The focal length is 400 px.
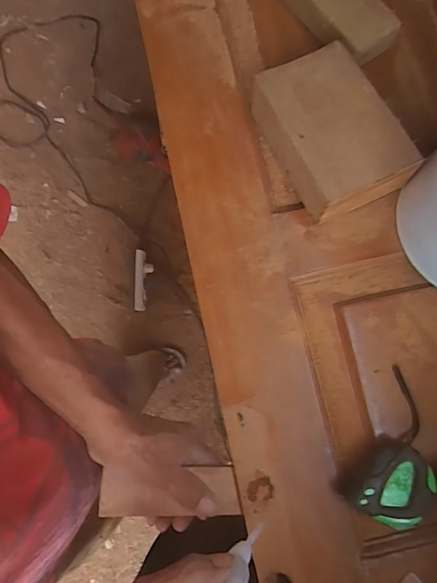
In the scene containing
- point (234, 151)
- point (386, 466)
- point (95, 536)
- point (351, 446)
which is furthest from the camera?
point (95, 536)

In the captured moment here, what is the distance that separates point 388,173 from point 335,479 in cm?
29.9

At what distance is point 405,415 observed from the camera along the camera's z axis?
40.3cm

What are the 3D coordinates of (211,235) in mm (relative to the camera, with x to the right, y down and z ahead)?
(-8, -60, 434)

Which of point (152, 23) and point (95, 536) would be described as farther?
point (95, 536)

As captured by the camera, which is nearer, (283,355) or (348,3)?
(283,355)

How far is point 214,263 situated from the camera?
0.43m

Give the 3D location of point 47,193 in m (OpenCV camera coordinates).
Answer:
(-0.569, -0.325, 1.327)

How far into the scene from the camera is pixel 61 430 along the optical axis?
39.1 centimetres

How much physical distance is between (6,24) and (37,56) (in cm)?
13.7

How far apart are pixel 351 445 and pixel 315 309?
0.14 meters

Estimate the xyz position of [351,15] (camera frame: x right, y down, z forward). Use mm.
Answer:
(156, -322, 466)

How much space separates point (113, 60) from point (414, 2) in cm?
117.0

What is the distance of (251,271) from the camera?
1.392ft

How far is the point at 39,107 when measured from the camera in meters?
1.39

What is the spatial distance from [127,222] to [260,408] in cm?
105.9

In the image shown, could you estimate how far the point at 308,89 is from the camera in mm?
416

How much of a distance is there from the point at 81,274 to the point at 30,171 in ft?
1.39

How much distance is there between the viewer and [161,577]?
0.27 meters

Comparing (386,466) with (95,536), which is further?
(95,536)

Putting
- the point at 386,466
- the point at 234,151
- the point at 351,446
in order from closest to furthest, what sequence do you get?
the point at 386,466 < the point at 351,446 < the point at 234,151

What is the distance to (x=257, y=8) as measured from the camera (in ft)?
1.63

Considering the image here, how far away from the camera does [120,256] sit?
1.31m
